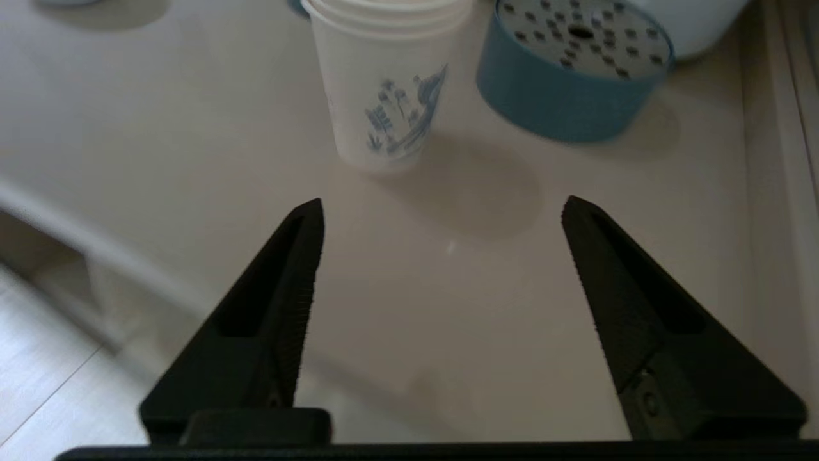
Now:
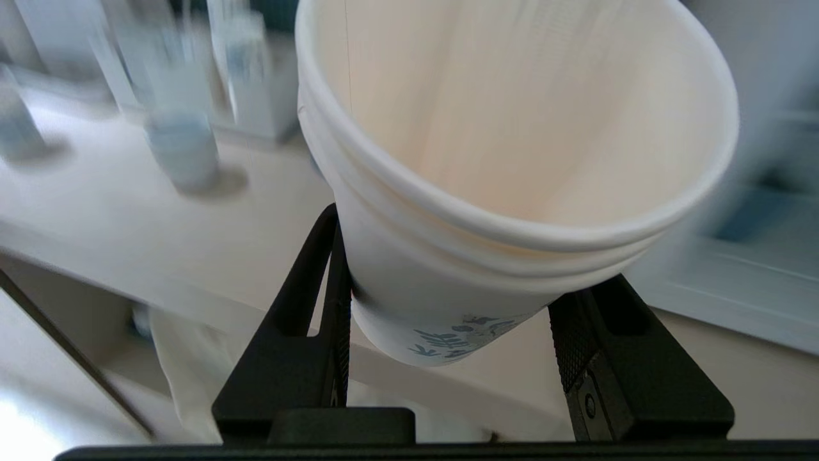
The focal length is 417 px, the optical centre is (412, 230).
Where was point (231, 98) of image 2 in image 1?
out of view
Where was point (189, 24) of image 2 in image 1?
out of view
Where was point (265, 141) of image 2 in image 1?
out of view
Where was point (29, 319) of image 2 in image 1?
out of view
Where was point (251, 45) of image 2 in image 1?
out of view
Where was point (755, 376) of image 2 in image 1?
out of view
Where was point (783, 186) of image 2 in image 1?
out of view
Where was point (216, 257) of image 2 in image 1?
[85, 128]
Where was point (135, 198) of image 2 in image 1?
out of view
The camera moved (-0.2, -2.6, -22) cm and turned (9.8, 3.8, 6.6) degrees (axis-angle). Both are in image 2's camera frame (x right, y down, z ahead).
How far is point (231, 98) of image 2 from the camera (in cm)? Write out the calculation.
In image 1: out of view, so can't triangulate
Estimated depth ~ 59.9 cm
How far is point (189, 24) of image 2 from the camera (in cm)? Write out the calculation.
In image 1: out of view, so can't triangulate
Estimated depth ~ 66.9 cm
